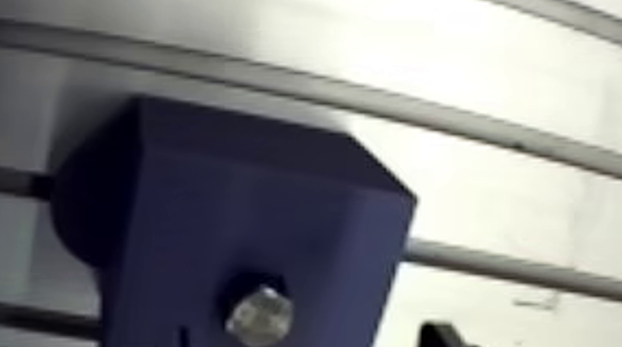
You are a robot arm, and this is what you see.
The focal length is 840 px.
true distance the shiny metal hex-head bolt near (258, 317) to point (14, 238) (inches) ... 4.2
camera depth of the dark-blue matte block near (221, 214) (inches) ... 8.3
far object the shiny metal hex-head bolt near (258, 317) vs point (42, 138) ... point (42, 138)
point (166, 254) depth (from camera) (inches) ... 8.3
